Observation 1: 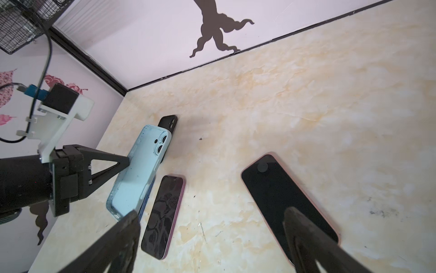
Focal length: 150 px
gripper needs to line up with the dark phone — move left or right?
left

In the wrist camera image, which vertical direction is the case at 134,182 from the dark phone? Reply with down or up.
up

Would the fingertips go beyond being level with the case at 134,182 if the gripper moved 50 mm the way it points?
no

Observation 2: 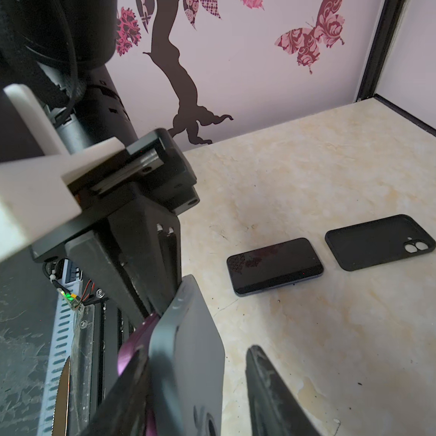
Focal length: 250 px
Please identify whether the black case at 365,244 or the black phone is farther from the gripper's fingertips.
the black case

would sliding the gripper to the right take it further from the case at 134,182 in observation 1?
yes

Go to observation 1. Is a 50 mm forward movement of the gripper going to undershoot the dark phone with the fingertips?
yes

